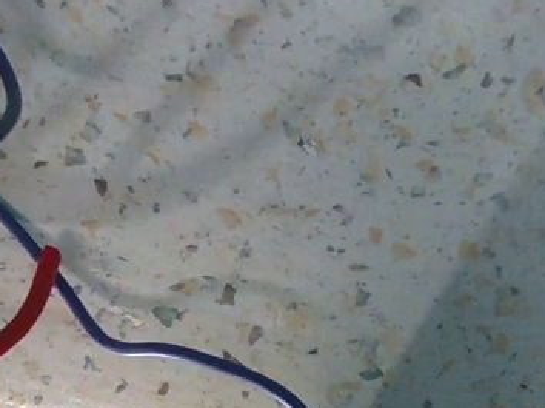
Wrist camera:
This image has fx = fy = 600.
Prompt: What is the depth value of the surface at (80, 333) (cm)?
Response: 9.4 centimeters

Prompt: What is the depth value of the surface at (43, 348) (cm)?
Response: 9.5 centimeters

Prompt: What is the depth value of the surface at (541, 228) (cm)?
Response: 8.2 centimeters

Prompt: What is the depth value of the surface at (291, 264) (cm)?
Response: 8.8 centimeters

Prompt: What is the depth value of the surface at (134, 365) (cm)?
Response: 9.3 centimeters

Prompt: What is the depth value of the surface at (313, 142) (cm)?
Response: 8.6 centimeters

Prompt: What is the direct line distance between the surface at (541, 228) and the surface at (313, 142) (cm)?
Response: 3.4 centimeters

Prompt: Estimate the distance from the camera to the surface at (199, 177). Use cm.
Response: 8.9 centimeters

